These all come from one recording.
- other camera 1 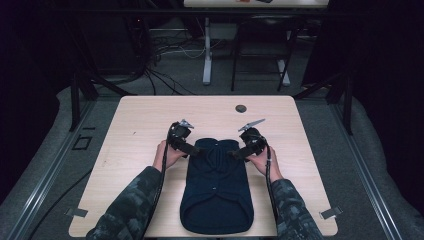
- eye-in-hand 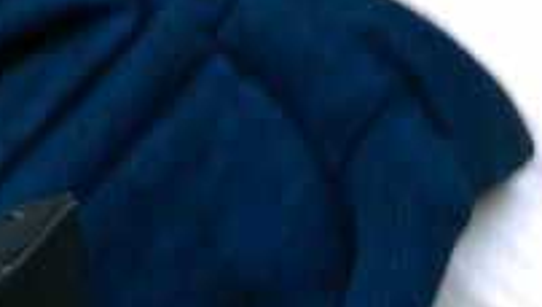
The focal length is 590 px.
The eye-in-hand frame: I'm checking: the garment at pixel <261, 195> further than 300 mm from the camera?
Nope

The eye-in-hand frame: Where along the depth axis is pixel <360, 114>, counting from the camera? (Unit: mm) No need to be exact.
Close to 134 mm.

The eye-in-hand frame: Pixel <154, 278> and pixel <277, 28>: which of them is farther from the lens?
It's pixel <277, 28>.

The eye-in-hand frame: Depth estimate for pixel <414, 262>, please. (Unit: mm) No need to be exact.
I'd say 118 mm.

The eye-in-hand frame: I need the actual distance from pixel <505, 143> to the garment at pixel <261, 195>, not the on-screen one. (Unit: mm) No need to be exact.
Best guess: 60 mm.

